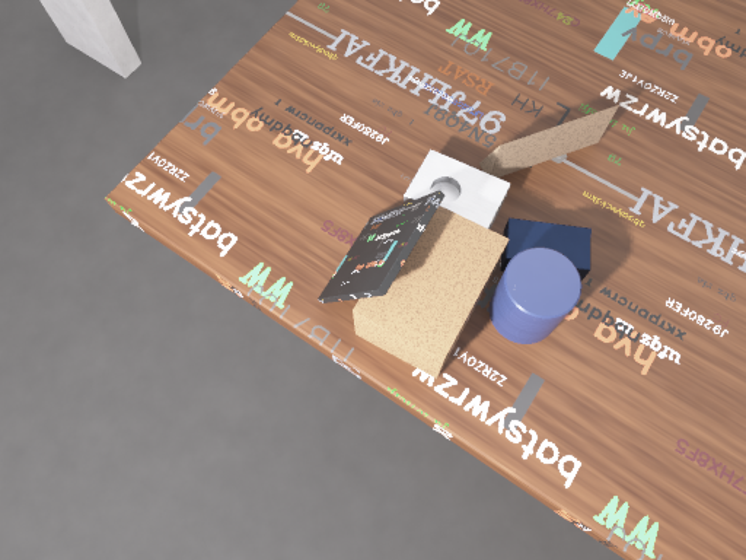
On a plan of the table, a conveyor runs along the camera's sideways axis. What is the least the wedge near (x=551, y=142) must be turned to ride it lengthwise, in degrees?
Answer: 21°
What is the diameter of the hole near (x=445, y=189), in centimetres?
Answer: 2.6 centimetres
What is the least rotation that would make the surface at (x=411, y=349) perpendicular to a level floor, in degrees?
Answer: 1°
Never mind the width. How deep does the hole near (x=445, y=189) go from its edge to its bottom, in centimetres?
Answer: 0.9 centimetres
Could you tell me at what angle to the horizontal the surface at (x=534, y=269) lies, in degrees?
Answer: 0°
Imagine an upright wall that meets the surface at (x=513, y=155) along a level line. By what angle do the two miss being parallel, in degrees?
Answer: 0°
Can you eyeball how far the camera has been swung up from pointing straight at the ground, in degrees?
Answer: 22°
